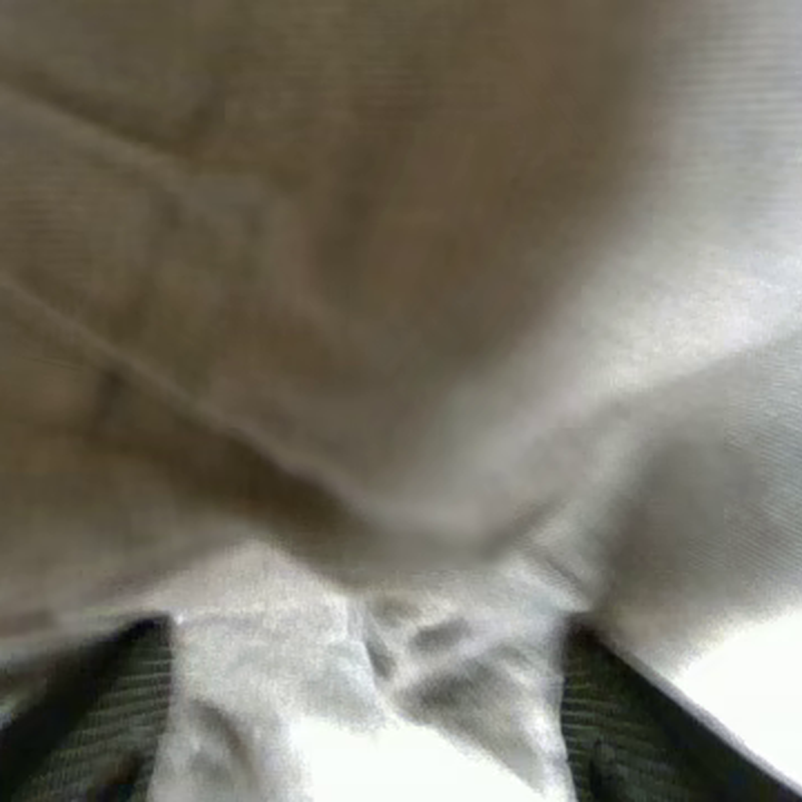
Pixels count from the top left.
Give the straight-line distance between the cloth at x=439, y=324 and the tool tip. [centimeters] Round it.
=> 5 cm away.
